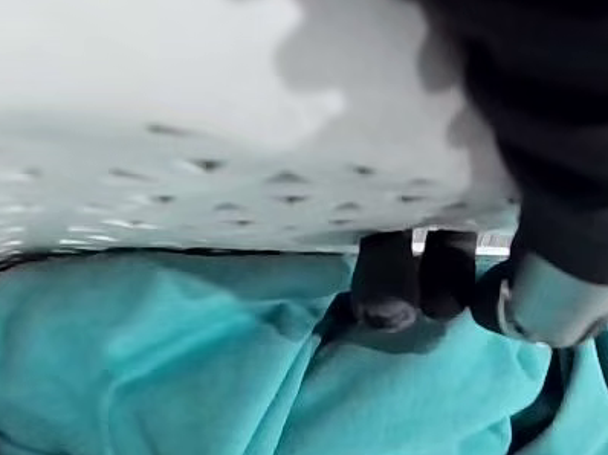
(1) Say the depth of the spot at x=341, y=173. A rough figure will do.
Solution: 8 centimetres
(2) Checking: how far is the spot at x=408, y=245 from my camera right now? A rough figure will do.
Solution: 12 centimetres
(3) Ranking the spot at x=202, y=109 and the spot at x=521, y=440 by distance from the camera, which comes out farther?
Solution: the spot at x=521, y=440
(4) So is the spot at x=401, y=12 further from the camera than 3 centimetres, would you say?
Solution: yes
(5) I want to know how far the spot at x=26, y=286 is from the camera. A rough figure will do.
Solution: 14 centimetres
